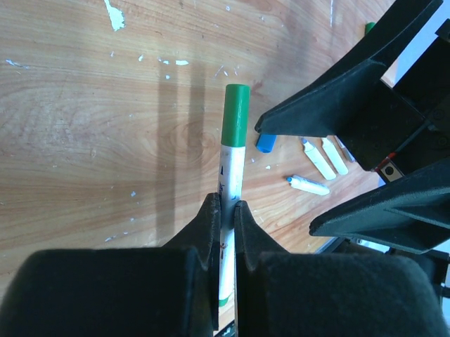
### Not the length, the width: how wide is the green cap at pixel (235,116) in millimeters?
12 millimeters

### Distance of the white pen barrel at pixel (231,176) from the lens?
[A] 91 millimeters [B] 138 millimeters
B

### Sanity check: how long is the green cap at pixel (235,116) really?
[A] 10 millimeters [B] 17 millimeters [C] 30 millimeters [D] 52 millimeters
C

